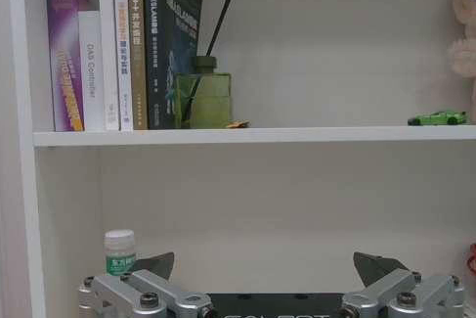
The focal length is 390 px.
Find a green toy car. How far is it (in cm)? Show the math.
Pixel: (437, 117)
Edges: (410, 118), (466, 118)
Size in the image = 466 - 410 = 56 px
True size ≈ 7.5 cm
Depth = focal length · true size / size in the image = 390 · 7.5 / 56 = 52.2 cm
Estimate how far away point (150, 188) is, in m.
0.739
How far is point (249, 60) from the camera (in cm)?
72.4
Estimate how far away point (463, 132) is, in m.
0.500
